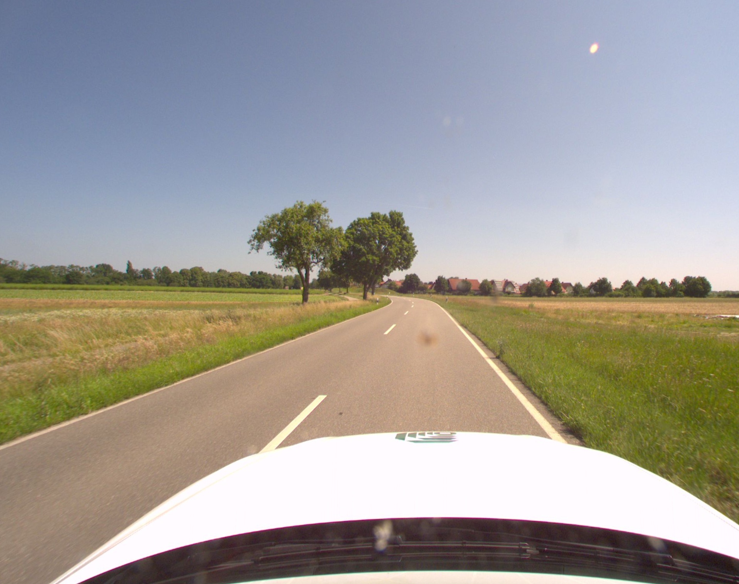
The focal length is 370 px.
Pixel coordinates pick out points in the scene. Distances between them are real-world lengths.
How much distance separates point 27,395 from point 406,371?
5.42 metres

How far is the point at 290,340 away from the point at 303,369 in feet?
17.5

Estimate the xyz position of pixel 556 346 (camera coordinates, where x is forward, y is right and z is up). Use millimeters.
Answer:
(8931, 4732, -1365)

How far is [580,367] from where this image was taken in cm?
657

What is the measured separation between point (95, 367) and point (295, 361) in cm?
363

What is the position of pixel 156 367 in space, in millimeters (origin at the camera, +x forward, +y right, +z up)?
(7568, -3872, -1375)

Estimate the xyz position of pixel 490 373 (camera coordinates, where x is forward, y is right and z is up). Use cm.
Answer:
(655, 221, -145)

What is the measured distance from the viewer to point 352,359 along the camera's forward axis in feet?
29.0

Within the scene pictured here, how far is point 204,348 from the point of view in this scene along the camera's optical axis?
9506 mm

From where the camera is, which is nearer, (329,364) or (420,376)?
(420,376)

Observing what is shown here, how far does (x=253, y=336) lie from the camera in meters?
12.0

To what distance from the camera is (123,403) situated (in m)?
5.96

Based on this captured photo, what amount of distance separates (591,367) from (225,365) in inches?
301

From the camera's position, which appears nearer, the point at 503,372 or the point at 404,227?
the point at 503,372

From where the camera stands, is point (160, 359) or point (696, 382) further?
point (160, 359)

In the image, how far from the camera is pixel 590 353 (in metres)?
7.28

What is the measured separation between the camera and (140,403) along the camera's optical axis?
599cm

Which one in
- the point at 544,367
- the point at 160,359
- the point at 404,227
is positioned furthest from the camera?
the point at 404,227

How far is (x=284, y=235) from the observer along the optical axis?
24.9 metres

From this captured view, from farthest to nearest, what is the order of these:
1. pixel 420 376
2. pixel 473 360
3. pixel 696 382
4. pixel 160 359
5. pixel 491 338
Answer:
pixel 491 338
pixel 160 359
pixel 473 360
pixel 420 376
pixel 696 382

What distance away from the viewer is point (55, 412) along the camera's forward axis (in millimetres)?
5376

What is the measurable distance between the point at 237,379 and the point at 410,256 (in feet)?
141

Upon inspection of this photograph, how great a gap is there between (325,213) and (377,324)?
12.7 m
